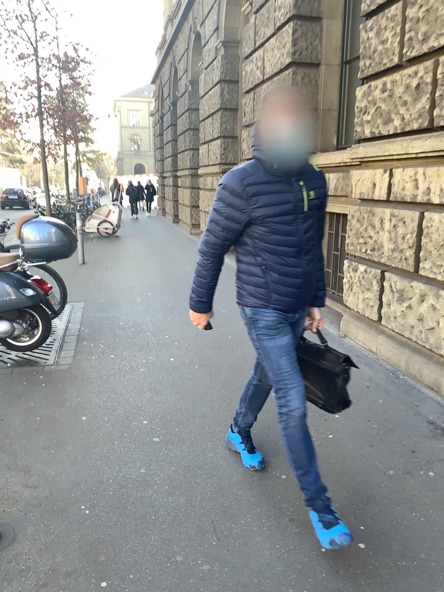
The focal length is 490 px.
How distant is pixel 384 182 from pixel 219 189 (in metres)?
2.33

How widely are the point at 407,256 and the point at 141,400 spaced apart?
7.24ft

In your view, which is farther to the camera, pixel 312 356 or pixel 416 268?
pixel 416 268

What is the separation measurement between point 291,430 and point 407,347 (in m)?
2.02

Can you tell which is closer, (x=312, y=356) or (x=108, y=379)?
(x=312, y=356)

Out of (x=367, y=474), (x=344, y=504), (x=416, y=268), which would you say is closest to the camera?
(x=344, y=504)

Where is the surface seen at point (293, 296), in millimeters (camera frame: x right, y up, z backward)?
(321, -29, -2170)

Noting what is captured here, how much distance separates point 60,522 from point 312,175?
73.4 inches

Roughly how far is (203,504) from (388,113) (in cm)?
312

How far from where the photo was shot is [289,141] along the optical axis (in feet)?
6.50

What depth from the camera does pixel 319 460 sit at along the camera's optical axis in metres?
2.62

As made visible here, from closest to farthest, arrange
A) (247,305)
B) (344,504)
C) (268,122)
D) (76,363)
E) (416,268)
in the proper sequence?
(268,122)
(247,305)
(344,504)
(416,268)
(76,363)

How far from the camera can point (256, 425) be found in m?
2.97

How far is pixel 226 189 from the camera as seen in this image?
2.00 metres

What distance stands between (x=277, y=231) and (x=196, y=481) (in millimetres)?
1291

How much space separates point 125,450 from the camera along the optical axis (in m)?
2.68

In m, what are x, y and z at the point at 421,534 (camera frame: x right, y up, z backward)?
(0.84, -1.03, -2.07)

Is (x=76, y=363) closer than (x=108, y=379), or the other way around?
(x=108, y=379)

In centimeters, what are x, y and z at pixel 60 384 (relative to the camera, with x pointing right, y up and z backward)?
(-117, -69, -357)

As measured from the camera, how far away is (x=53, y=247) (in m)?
3.95

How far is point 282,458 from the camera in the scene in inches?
102

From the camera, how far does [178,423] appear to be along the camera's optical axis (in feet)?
9.82

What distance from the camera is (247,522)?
2.12m
